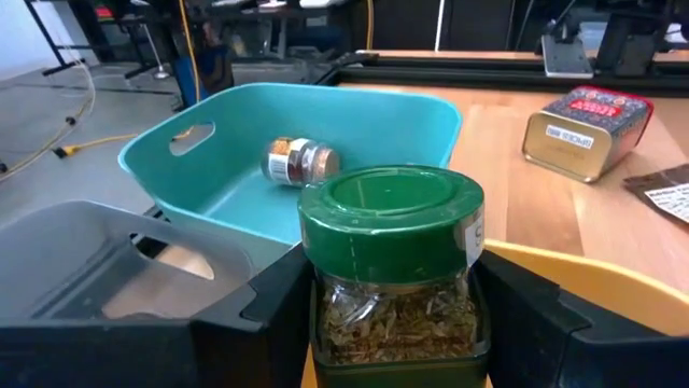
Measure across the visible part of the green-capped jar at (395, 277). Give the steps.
True size ≈ 3.6 cm
Opposite edges: (317, 281), (468, 274)
Size in pixels = √((468 - 317)² + (281 - 274)²) = 151 px
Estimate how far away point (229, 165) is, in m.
0.32
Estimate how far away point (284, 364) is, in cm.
7.4
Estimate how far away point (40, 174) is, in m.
2.21
